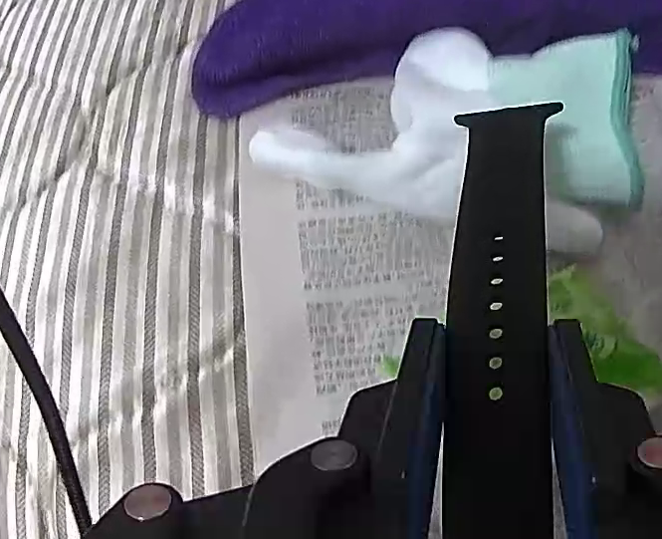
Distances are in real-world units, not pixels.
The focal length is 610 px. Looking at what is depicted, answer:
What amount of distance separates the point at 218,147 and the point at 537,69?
0.126 meters

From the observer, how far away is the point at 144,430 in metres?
0.186

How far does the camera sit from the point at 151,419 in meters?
0.188

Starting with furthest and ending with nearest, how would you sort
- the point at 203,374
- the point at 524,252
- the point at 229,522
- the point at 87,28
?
the point at 87,28 > the point at 203,374 > the point at 524,252 > the point at 229,522

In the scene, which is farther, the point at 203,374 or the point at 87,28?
the point at 87,28

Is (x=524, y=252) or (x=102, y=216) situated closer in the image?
(x=524, y=252)

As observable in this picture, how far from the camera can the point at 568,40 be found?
0.233 metres

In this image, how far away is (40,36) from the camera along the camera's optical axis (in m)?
0.272

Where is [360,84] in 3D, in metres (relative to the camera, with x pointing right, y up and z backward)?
(0.011, 0.076, -0.247)

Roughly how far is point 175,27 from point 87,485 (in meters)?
0.201

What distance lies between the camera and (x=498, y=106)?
20.1 centimetres

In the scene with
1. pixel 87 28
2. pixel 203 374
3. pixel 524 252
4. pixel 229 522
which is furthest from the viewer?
pixel 87 28

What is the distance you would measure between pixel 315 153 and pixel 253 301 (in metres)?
0.059

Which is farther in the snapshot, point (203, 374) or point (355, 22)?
point (355, 22)

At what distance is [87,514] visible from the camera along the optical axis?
17.4 cm

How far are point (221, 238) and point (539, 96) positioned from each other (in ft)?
0.405

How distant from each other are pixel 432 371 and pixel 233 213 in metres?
0.133

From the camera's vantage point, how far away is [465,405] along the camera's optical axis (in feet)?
0.370

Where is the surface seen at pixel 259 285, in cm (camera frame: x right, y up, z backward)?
(-2.4, -0.6, -20.7)

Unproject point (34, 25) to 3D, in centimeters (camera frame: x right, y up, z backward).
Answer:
(-16.3, 11.6, -27.6)

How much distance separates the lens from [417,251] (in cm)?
21.0

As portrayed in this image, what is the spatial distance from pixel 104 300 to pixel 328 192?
91 millimetres

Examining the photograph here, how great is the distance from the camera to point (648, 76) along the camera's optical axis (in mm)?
247
